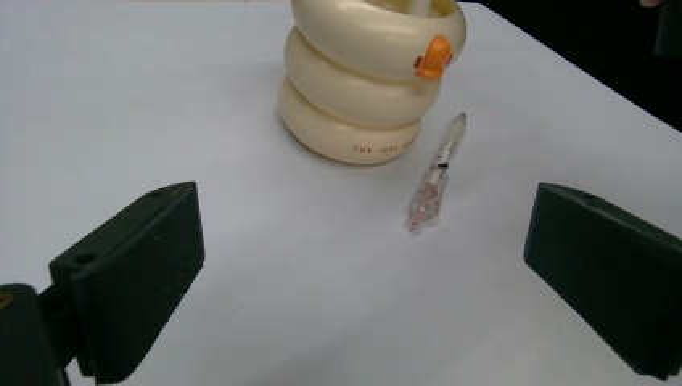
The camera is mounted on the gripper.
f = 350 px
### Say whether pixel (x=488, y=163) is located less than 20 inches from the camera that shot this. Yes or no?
yes

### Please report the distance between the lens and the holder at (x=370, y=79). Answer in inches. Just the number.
7.4

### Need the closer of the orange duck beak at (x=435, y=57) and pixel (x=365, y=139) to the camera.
orange duck beak at (x=435, y=57)

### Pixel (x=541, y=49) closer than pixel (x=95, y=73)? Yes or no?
no

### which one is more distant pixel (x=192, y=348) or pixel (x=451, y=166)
pixel (x=451, y=166)

